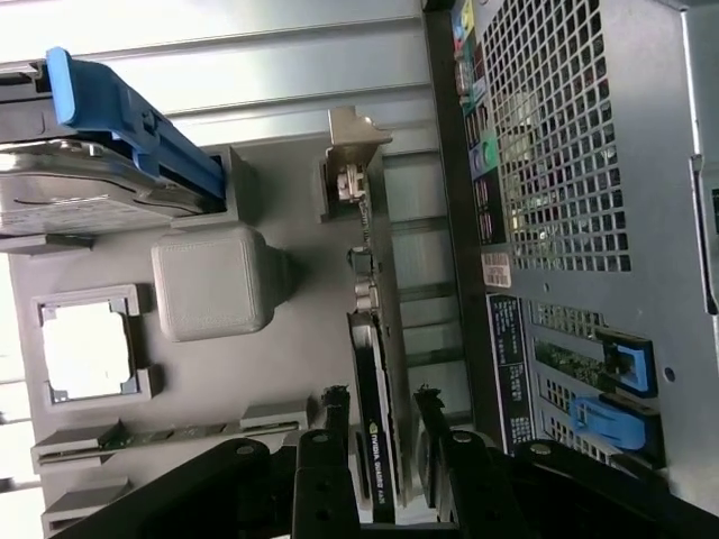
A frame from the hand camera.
I'm wondering how far the silvery bracket located at (356, 152) is from the spot at (290, 262). (in cm) Format: JSON

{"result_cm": 11.8}

camera to the silvery bracket located at (356, 152) distance pls
(in cm) Format: JSON

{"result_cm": 15.1}

Which of these two is further from the camera: the spot at (290, 262), the spot at (618, 345)? Format: JSON

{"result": "spot at (290, 262)"}

How far do you reckon the spot at (148, 429) is from the spot at (353, 213)? (in cm) Format: JSON

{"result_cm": 17.1}

Estimate the distance between the camera and the spot at (369, 359). (in cm) Format: JSON

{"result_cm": 18.4}

